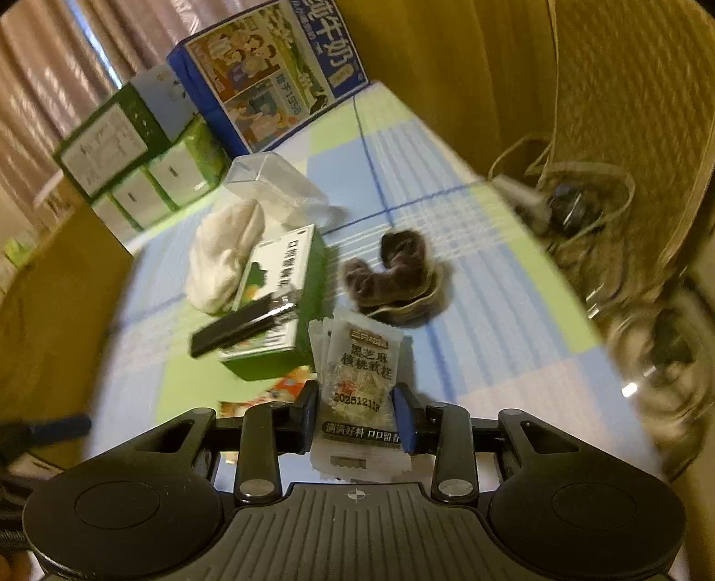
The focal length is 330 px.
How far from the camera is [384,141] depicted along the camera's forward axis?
1.251 ft

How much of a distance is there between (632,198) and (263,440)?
2.273 ft

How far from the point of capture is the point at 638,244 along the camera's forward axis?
48.1 cm

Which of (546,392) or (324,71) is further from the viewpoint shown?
(324,71)

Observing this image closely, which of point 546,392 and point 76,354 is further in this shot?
point 76,354

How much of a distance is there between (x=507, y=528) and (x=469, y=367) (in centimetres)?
14.1

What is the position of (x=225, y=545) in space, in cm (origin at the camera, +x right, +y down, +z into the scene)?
(-2.1, 4.0, 3.9)

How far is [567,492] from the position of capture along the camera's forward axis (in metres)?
0.05

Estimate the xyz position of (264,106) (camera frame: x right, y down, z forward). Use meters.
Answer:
(-0.140, -0.281, 0.448)

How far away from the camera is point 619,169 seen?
472 millimetres

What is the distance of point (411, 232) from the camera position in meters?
0.21

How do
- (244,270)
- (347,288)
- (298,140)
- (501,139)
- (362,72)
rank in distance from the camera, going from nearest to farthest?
1. (347,288)
2. (244,270)
3. (298,140)
4. (362,72)
5. (501,139)

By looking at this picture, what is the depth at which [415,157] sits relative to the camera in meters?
0.34

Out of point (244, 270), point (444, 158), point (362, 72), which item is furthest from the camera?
point (362, 72)

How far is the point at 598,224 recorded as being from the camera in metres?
0.57

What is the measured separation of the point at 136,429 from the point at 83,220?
12.17 inches

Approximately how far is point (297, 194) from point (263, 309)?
0.420ft

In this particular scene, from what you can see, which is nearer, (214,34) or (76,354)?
(76,354)

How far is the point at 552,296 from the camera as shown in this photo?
18.6cm

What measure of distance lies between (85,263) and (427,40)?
28.13 inches

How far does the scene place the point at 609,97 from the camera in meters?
0.42

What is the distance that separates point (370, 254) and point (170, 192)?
1.250 feet

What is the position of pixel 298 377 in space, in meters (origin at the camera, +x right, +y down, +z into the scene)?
(-0.035, 0.051, 0.194)
